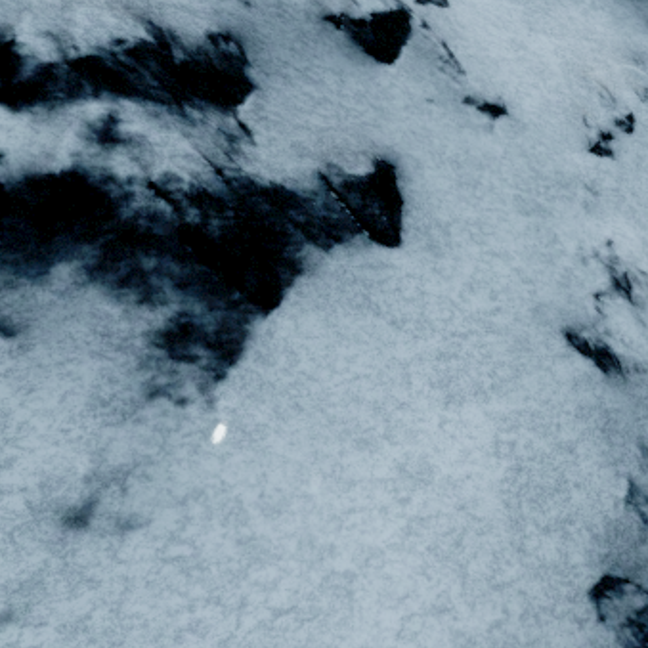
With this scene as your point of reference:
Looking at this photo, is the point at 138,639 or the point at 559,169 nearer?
the point at 138,639

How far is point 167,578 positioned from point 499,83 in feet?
12.7

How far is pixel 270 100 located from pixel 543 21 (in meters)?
3.53

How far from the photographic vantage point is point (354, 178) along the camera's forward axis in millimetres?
3255

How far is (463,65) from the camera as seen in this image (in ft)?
13.9

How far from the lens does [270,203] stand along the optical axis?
294cm

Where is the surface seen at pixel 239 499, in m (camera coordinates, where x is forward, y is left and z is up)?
(2.44, 0.29, -0.63)

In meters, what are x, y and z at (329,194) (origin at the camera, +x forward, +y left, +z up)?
(3.14, -0.04, 0.69)

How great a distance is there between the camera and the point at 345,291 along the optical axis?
3.01 metres

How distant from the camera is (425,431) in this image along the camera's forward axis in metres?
2.90

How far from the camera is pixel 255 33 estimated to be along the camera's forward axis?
3283 millimetres

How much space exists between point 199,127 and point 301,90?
75 cm

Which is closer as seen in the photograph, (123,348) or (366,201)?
(123,348)

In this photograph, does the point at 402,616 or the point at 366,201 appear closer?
the point at 402,616

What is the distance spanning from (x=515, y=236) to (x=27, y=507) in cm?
286

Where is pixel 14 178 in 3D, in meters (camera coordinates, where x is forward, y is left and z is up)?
(2.40, 1.15, 0.57)

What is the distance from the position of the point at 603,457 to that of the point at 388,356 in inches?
49.4

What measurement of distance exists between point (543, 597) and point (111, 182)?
8.22 ft

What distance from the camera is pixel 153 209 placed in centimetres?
263

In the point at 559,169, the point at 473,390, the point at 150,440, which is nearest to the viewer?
the point at 150,440

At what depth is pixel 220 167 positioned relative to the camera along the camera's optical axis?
9.32ft

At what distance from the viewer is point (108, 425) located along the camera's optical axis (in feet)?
7.65

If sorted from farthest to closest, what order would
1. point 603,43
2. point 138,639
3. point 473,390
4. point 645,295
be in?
point 603,43 > point 645,295 > point 473,390 > point 138,639
